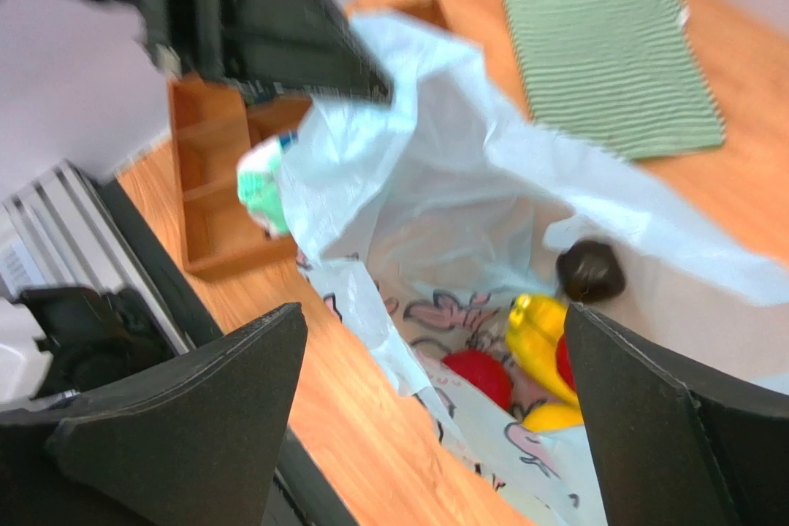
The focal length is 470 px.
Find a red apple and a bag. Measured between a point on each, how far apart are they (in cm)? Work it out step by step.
Red apple: at (473, 364), depth ≈ 40.7 cm
Bag: at (440, 256), depth ≈ 44.1 cm
Difference in the image plane ≈ 9.7 cm
Depth difference = 44.1 − 40.7 = 3.4 cm
Distance = √(difference in the image plane² + depth difference²) = √(9.7² + 3.4²) = 10.3 cm
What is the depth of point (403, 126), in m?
0.237
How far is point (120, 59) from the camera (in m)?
0.554
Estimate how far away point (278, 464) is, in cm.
45.4
